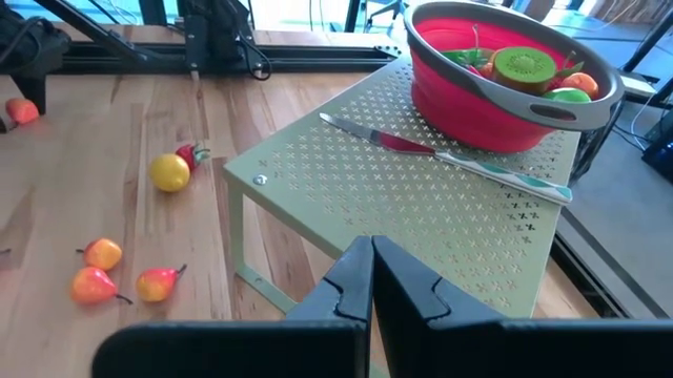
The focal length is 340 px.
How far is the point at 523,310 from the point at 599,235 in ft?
6.521

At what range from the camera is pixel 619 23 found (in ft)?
13.730

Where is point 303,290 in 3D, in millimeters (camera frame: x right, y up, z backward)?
(-42, -107, -358)

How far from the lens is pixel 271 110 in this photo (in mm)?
562

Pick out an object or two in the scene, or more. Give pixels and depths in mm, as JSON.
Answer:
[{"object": "green kiwi slice", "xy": [523, 61], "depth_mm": 287}, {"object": "knife", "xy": [442, 154], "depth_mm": 302}]

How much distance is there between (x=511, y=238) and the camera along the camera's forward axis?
25.5 cm

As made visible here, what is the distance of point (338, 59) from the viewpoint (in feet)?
2.280

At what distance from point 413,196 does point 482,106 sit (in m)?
0.087

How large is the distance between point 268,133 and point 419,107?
264 millimetres

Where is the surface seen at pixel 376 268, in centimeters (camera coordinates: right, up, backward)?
(0.9, -2.0, -8.6)

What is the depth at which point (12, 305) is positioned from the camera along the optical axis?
0.975 ft

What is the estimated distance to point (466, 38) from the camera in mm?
377

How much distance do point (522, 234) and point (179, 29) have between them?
28.43 inches

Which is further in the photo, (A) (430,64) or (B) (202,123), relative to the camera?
(B) (202,123)

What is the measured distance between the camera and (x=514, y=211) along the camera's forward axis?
0.900 ft

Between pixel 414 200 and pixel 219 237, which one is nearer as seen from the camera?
pixel 414 200

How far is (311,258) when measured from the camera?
15.22 inches

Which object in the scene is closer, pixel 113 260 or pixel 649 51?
pixel 113 260
